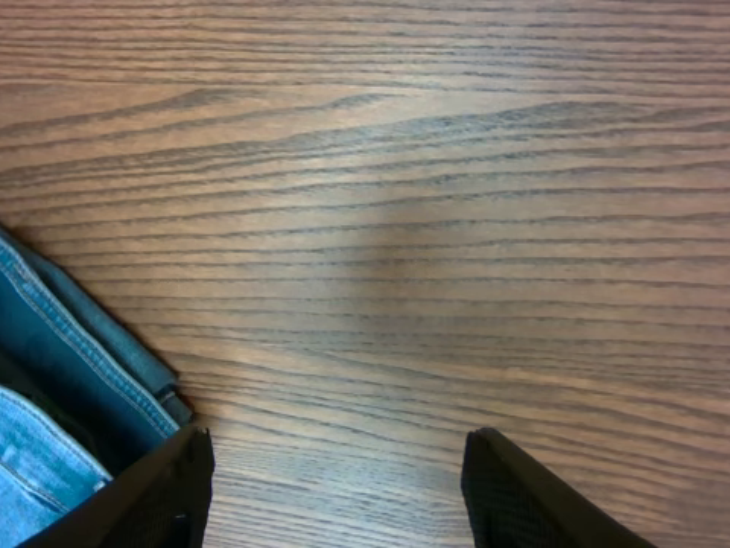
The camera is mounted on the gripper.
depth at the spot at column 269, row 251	23.2 cm
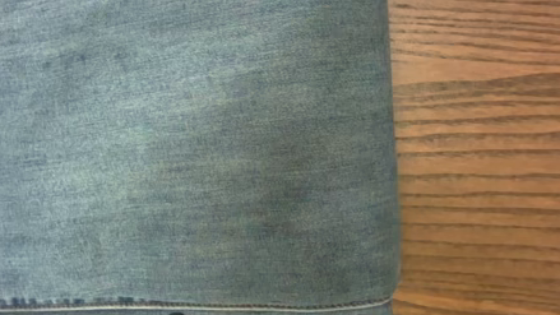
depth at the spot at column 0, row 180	23.2 cm
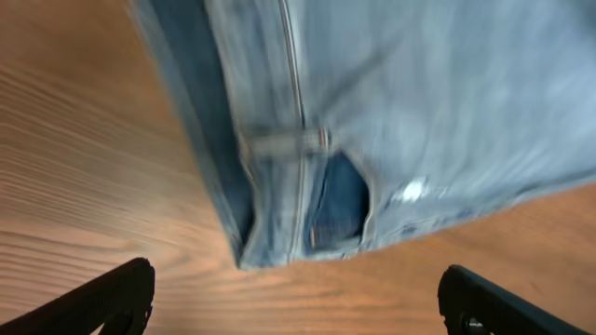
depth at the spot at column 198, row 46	16.3 cm
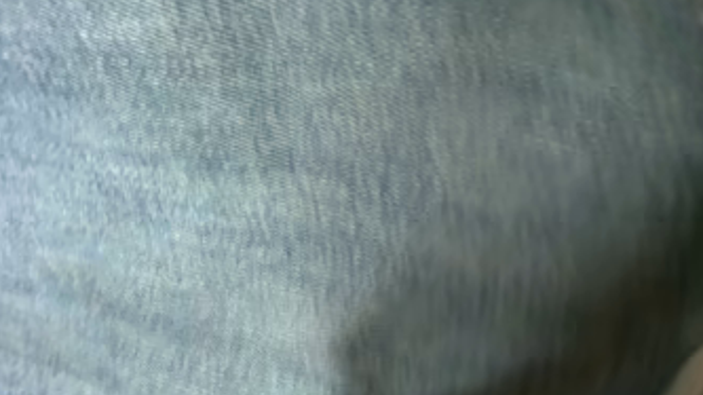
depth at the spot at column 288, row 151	9.5 cm
